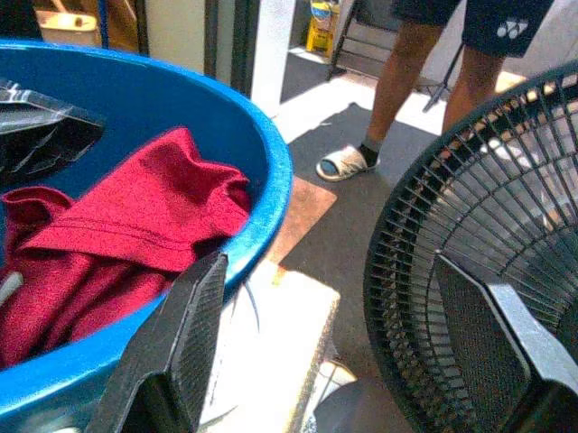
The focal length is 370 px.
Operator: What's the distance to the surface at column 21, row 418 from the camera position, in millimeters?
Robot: 87 mm.
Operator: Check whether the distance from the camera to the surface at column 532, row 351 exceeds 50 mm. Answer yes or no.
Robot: Yes.
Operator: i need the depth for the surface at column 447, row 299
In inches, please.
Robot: 4 in.
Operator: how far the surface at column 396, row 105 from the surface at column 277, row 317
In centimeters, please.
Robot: 86 cm.
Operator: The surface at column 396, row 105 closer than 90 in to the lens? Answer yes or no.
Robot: Yes.
